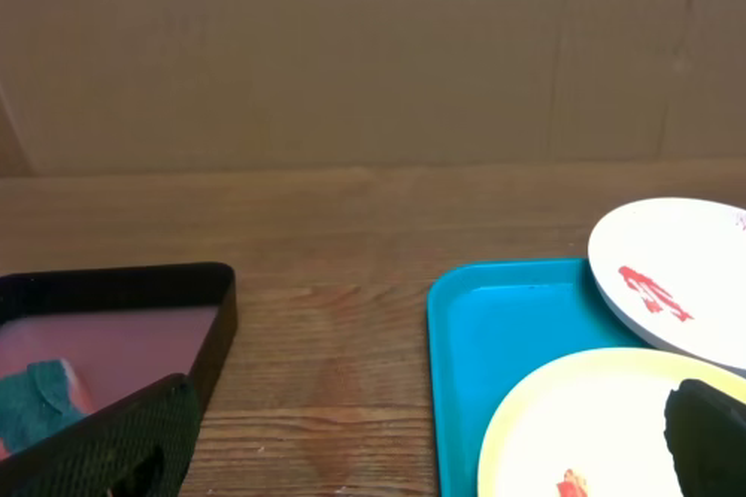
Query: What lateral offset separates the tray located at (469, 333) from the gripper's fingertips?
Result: Right by 1.0 inches.
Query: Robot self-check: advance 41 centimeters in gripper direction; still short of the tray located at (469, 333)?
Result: No.
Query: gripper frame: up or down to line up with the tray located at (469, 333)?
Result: Down.
